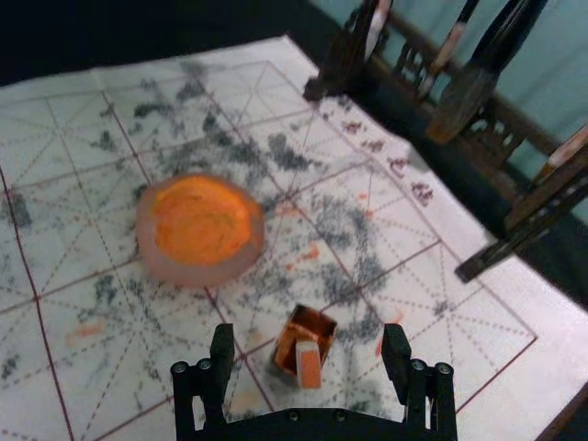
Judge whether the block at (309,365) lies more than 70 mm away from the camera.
yes
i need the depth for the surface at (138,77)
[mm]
384
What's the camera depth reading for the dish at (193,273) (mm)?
249
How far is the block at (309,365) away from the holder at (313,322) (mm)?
43
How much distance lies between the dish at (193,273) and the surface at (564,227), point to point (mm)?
349
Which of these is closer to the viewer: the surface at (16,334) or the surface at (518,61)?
surface at (16,334)
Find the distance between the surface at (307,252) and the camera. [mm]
283
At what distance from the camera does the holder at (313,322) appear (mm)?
208
